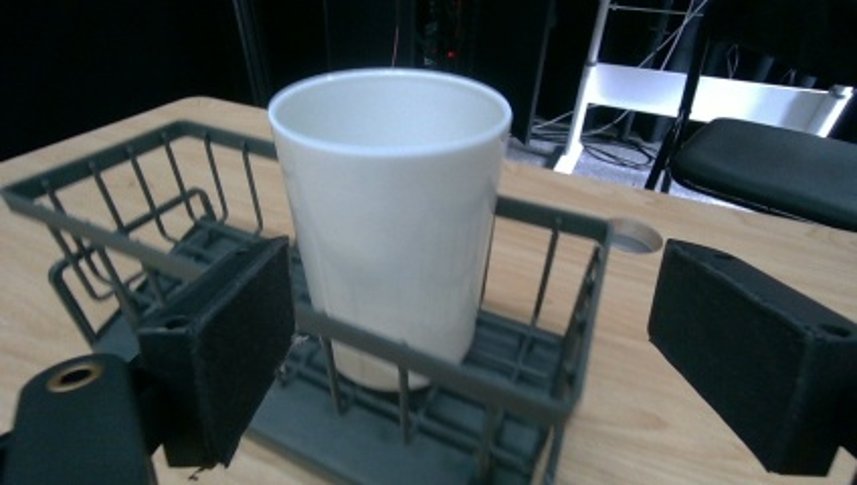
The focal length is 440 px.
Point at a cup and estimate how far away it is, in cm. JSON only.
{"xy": [391, 136], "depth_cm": 17.1}
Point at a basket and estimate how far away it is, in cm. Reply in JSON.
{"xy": [467, 429], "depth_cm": 18.1}
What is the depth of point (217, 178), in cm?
25.1
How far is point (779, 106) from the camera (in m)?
1.375
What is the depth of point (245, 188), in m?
0.384
